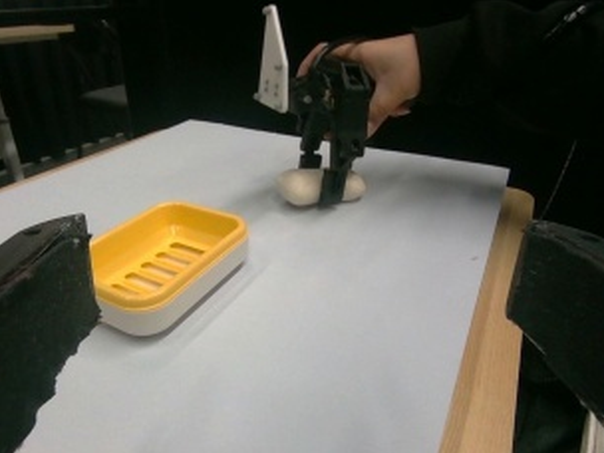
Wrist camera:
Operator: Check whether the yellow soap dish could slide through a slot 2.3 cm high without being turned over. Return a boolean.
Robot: false
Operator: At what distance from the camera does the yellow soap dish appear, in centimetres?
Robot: 33.6 cm
